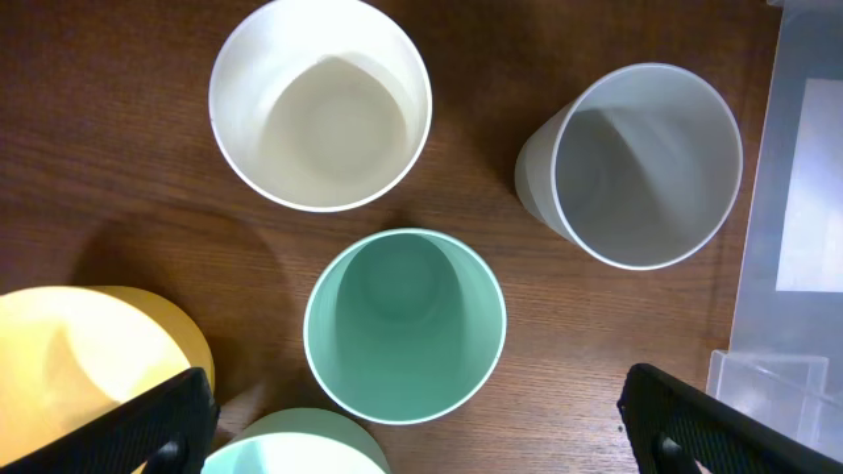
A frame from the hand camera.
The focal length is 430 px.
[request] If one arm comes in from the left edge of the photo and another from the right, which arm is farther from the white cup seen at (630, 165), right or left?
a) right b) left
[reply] b
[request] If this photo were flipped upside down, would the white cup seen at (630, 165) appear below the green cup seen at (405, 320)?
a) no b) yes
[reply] b
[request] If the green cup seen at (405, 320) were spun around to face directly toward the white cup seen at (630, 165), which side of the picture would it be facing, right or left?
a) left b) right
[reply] b
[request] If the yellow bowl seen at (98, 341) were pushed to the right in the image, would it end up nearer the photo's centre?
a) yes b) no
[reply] a
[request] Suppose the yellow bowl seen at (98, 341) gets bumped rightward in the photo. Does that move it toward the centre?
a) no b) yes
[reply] b
